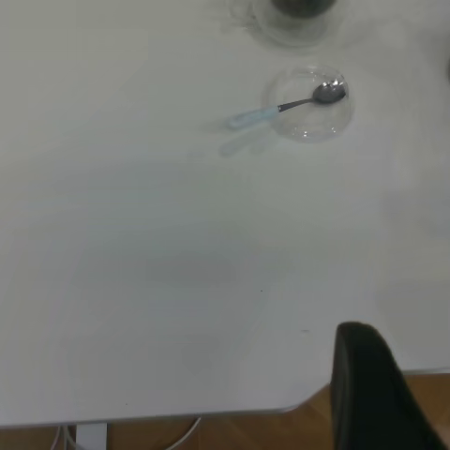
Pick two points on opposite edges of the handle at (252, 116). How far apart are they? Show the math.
Physical span ≈ 5.0 cm
Opposite edges: (228, 125), (277, 109)
Span in pixels = √((277 − 228)² + (125 − 109)²) = 52 px
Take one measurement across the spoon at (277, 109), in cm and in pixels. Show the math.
Physical span ≈ 12.2 cm
Opposite edges: (229, 126), (345, 87)
Span in pixels = √((345 − 229)² + (126 − 87)²) = 122 px
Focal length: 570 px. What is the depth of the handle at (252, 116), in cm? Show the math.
Depth = focal length × physical span ÷ span in pixels = 570 × 5.0 ÷ 52 = 54.8 cm
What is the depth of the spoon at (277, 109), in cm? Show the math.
Depth = focal length × physical span ÷ span in pixels = 570 × 12.2 ÷ 122 = 57.0 cm
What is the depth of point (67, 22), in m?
0.600
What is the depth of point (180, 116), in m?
0.554
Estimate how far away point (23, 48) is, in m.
0.584
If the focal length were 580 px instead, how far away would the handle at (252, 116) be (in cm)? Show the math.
Depth = focal length × physical span ÷ span in pixels = 580 × 5.0 ÷ 52 = 55.8 cm
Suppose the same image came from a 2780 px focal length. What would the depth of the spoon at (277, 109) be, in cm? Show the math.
Depth = focal length × physical span ÷ span in pixels = 2780 × 12.2 ÷ 122 = 278.0 cm
